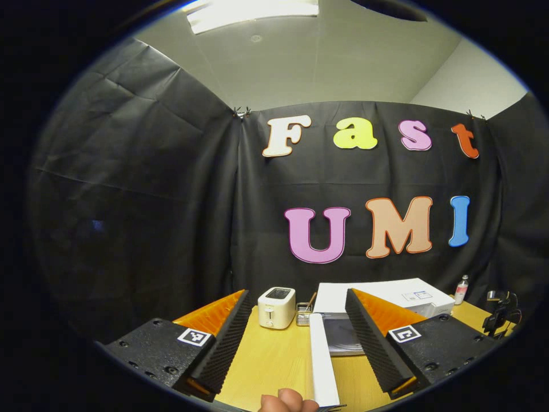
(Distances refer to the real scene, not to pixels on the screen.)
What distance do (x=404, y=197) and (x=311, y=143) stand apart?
584 mm

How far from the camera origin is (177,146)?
2.139ft

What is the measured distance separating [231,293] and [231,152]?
924 mm

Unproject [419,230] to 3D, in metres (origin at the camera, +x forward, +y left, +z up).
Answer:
(0.638, -0.659, -0.129)

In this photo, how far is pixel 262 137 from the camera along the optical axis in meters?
1.079

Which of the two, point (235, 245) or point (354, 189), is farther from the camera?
point (235, 245)

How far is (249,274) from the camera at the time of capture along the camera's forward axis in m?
0.905

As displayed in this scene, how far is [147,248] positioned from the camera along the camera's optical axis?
494mm

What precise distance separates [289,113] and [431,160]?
3.036ft

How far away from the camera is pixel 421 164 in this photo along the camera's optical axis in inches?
26.92

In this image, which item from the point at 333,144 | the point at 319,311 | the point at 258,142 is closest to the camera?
the point at 319,311

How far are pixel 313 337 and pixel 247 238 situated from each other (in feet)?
2.343

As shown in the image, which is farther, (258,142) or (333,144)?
(258,142)

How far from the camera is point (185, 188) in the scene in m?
0.703

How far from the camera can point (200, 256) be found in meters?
0.782

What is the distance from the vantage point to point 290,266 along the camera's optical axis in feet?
2.746

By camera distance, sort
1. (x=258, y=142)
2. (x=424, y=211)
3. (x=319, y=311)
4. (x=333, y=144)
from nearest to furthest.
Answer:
(x=319, y=311) → (x=424, y=211) → (x=333, y=144) → (x=258, y=142)

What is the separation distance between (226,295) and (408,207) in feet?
3.488

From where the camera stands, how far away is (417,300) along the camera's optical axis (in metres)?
0.316

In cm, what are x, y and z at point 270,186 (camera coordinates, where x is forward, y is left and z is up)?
(96.4, 2.4, 11.5)

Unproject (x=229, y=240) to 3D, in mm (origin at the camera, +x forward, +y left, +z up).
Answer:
(942, 246, -204)

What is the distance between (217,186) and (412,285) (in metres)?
1.000

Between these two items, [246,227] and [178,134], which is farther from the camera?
[246,227]
